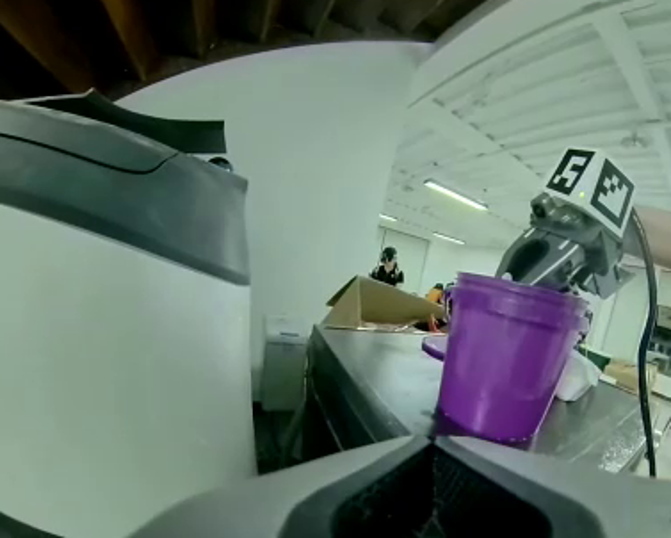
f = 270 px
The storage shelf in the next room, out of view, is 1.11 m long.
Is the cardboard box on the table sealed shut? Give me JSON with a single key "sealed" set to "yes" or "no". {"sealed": "no"}
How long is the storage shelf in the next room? The storage shelf in the next room is 1.11 m long.
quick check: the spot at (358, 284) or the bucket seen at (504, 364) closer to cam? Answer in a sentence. Of the bucket seen at (504, 364) and the spot at (358, 284), the one nearer the lens is the bucket seen at (504, 364).
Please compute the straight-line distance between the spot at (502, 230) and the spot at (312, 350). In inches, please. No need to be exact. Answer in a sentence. The distance separating the spot at (502, 230) and the spot at (312, 350) is roughly 186 inches.
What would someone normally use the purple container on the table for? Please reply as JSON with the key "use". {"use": "holding or carrying liquids or loose items"}
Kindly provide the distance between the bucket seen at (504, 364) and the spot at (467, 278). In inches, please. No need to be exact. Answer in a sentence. A straight line from the bucket seen at (504, 364) to the spot at (467, 278) would be 4 inches long.
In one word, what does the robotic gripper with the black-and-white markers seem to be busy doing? Grasping
